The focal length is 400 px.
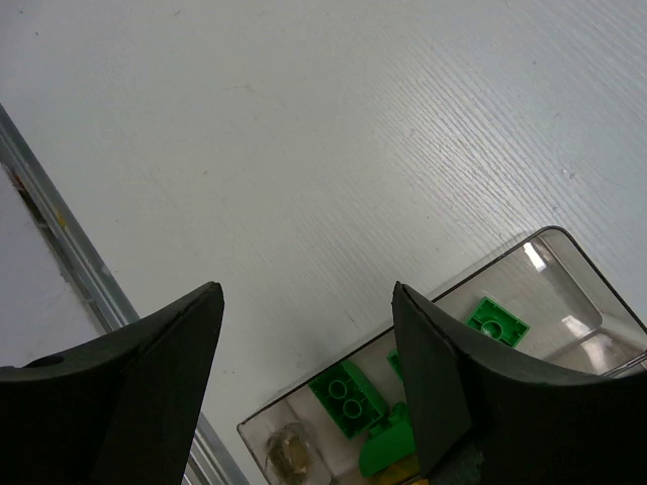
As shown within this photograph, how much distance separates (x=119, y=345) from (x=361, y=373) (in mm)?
223

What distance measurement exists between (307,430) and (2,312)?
13.28 inches

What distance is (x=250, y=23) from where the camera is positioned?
322 millimetres

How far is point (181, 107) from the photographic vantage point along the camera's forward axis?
0.341 metres

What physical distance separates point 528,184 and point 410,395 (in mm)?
198

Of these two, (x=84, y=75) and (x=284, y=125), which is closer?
(x=284, y=125)

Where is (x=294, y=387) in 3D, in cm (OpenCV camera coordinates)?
(-2.3, 10.8, 30.9)

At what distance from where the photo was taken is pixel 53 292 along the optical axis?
0.379m

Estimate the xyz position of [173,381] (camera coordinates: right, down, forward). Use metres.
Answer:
(-0.039, 0.034, 0.102)

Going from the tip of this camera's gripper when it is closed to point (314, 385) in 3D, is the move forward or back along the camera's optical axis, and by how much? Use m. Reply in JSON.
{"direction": "forward", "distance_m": 0.131}

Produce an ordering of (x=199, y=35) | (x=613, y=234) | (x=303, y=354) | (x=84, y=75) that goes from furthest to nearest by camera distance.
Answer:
(x=84, y=75), (x=199, y=35), (x=303, y=354), (x=613, y=234)

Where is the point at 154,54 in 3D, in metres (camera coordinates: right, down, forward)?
(-0.151, -0.174, 0.350)

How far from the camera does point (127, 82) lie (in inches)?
14.11

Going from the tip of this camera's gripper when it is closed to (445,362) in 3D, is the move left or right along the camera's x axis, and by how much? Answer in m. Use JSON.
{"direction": "right", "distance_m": 0.033}

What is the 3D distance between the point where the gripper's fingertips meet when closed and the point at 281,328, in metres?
0.173

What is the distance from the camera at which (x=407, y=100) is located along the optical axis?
11.20 inches

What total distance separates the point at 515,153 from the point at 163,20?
315mm

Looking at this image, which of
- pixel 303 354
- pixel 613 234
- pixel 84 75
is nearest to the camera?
pixel 613 234

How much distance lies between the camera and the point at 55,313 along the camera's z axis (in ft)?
1.238

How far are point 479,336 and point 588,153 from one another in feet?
0.724

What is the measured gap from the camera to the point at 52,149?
15.17 inches

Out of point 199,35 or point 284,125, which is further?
point 199,35

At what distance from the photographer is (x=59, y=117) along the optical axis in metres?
0.383

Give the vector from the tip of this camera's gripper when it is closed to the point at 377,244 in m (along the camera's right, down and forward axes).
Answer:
(0.046, -0.020, 0.142)

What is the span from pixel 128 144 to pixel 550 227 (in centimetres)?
35.0

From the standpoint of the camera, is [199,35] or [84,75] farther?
[84,75]

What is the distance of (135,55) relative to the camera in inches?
14.00
